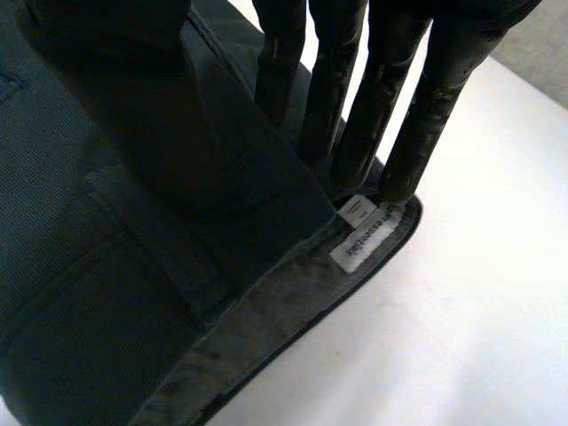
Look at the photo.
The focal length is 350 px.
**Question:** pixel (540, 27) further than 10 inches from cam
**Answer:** Yes

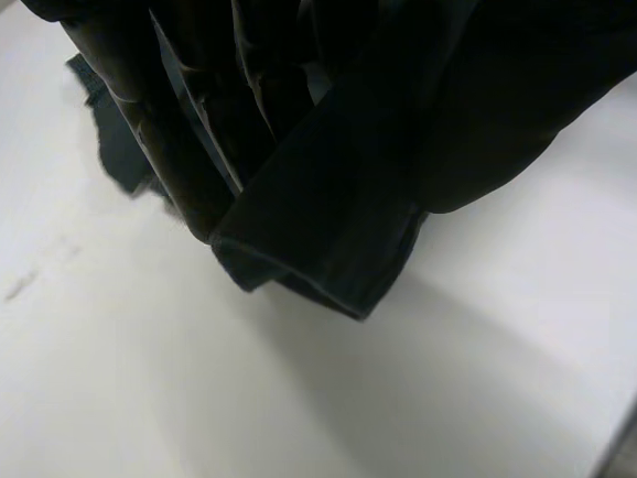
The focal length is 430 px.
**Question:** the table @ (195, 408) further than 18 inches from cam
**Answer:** No

